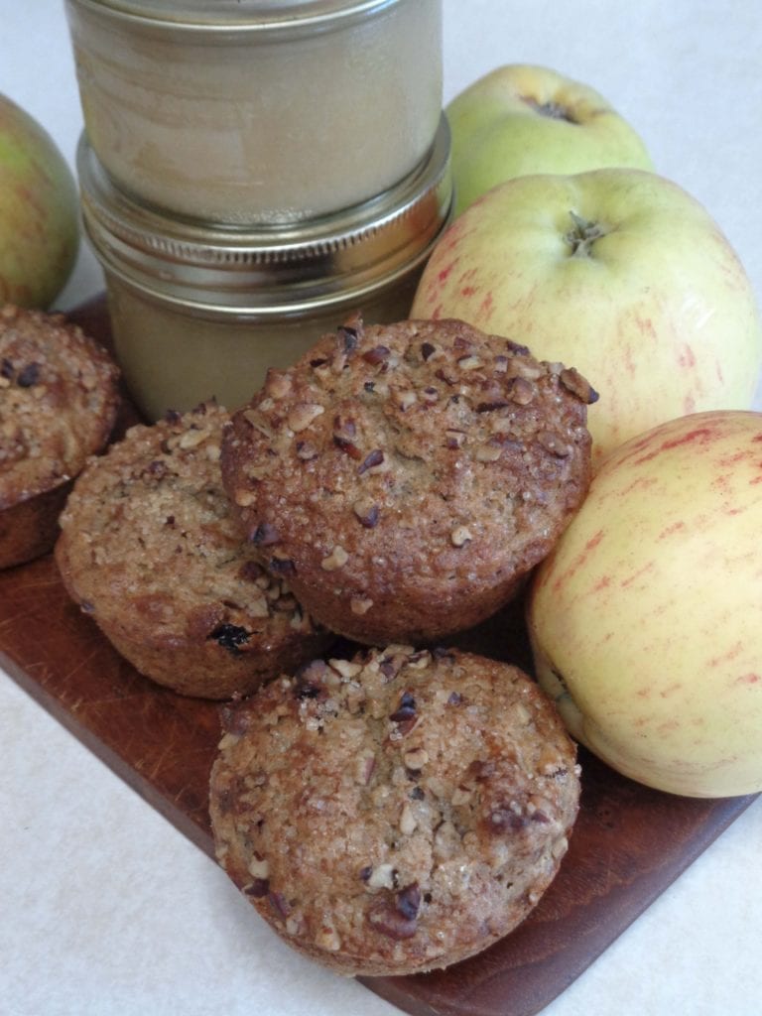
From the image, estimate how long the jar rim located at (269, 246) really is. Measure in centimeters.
8 cm
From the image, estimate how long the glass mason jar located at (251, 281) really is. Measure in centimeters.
8 cm
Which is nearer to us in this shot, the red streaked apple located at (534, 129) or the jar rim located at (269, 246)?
the jar rim
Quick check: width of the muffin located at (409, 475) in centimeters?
7 cm
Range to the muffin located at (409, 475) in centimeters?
37 cm
